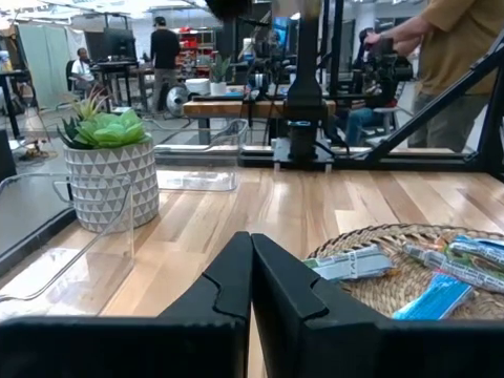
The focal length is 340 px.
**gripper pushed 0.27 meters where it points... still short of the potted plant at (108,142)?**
yes

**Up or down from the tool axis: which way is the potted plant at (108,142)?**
down

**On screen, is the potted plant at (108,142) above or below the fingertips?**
above

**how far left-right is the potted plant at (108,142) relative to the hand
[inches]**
left 6.6 inches

